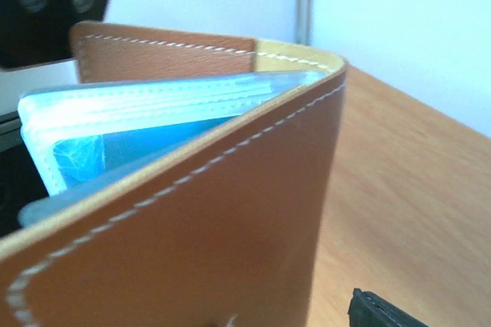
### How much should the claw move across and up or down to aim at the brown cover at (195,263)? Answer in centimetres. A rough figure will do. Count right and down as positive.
[-1, -3]

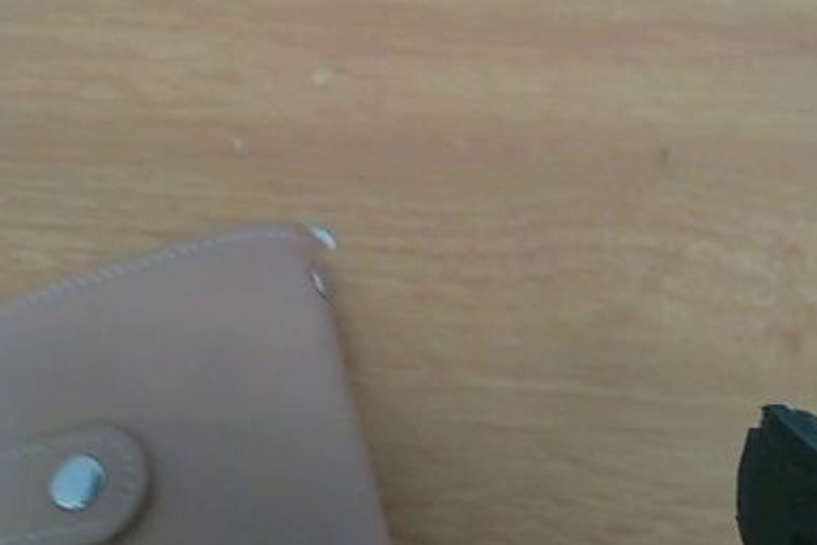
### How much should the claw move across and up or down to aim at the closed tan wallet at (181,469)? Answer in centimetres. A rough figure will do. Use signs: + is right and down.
[-3, 5]

